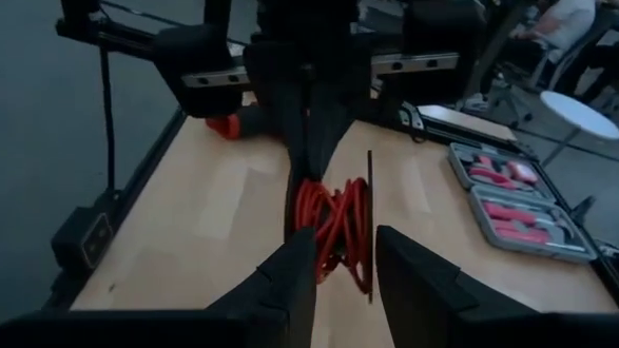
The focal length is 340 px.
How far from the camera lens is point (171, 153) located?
0.49 meters

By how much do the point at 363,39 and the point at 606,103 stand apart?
16.702 feet

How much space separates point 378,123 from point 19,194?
1298 mm

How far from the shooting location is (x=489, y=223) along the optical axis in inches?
21.45

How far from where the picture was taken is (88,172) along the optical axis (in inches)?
54.39

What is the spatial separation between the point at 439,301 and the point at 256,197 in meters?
0.43

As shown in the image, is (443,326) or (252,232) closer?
(443,326)

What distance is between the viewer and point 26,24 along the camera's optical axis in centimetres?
205.6

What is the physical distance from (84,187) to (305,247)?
1.51m

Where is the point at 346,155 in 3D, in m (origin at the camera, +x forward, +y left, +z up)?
(0.609, -0.065, 0.032)

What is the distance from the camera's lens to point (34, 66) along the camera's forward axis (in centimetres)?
178.8

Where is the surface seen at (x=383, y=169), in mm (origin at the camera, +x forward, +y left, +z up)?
(610, -132, 8)

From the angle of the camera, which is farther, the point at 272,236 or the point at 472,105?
the point at 472,105

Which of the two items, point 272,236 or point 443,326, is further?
point 272,236

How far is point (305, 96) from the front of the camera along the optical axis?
0.625 ft

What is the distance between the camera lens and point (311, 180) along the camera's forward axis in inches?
6.31

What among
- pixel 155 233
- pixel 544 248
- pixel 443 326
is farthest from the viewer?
pixel 544 248

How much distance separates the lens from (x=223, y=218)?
1.426 feet

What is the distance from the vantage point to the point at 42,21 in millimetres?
2131

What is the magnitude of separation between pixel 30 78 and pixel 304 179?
2.14m

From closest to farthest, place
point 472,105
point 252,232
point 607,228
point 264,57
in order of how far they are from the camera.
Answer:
point 264,57 < point 252,232 < point 607,228 < point 472,105

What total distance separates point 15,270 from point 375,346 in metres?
1.18

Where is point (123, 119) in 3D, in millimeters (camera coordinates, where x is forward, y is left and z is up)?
(1661, 896, 262)
